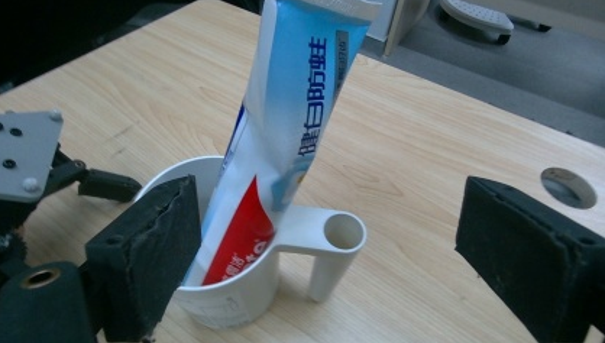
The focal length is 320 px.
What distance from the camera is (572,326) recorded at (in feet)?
0.204

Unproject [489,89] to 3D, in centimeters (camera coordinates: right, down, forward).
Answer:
(84.5, -37.2, 140.9)

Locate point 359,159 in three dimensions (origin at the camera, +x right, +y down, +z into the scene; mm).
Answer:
(57, -12, 312)

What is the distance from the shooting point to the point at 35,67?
48.12 inches

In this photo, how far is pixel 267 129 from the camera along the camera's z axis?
0.119 m

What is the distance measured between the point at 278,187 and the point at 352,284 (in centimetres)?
14.2

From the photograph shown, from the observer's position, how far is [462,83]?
142.3 centimetres

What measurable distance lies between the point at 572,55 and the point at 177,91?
207.7cm

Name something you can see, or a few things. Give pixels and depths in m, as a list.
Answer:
- tube (291, 128): 0.117 m

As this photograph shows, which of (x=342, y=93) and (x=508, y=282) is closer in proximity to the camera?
(x=508, y=282)

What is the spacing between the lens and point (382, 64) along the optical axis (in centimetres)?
41.7

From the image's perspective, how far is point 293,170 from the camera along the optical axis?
0.123m

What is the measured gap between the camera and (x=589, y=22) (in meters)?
1.063

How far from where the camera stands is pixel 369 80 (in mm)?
394

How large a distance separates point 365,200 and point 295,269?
0.090 m

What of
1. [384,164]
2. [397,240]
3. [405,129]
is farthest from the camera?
[405,129]

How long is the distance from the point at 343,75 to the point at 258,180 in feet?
0.174

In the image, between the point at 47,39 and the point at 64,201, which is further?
the point at 47,39
